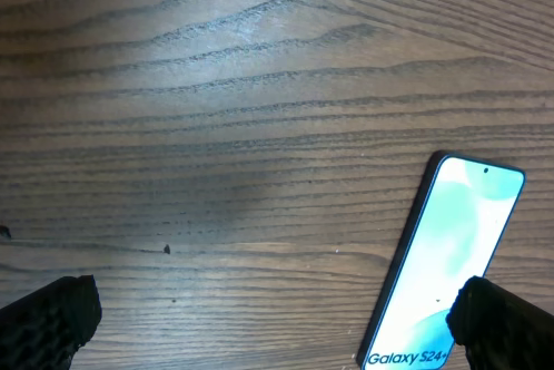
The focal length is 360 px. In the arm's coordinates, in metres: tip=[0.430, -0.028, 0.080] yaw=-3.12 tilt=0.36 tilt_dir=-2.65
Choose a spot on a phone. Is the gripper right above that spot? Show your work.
Phone: at (472, 187)
Where the gripper would land: (202, 190)
Gap right in the picture ~ 0.162 m
Gap up in the picture ~ -0.012 m
Picture right, in the arm's axes = (cos(yaw), sin(yaw)) = (cos(-3.12), sin(-3.12)) = (-1.000, -0.022)
Picture up, in the arm's axes = (-sin(yaw), cos(yaw)) = (0.022, -1.000)
Move = gap right * picture right + gap up * picture up = 0.162 * (-1.000, -0.022) + (-0.012) * (0.022, -1.000) = (-0.162, 0.008) m
Target = tip + move = (0.430, -0.028) + (-0.162, 0.008) = (0.268, -0.020) m
Distance to move = sqrt((-0.162)**2 + 0.008**2) = 0.162 m
Lined up (within 0.02 m)? 0.162 >= 0.02, so no
